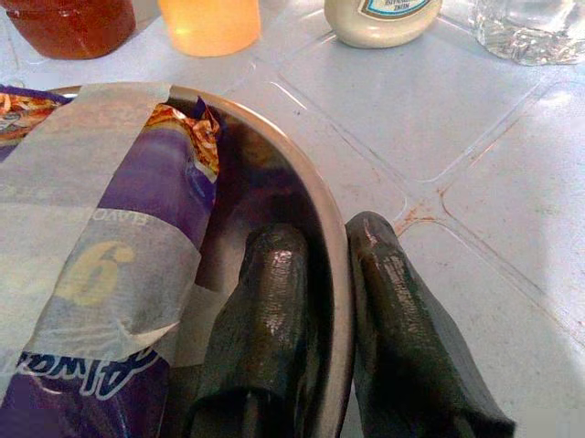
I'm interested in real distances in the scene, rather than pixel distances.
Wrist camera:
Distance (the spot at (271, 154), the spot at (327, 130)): 47 mm.
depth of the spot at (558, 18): 156 mm.
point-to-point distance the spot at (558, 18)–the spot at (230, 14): 145 mm.
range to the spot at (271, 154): 118 mm.
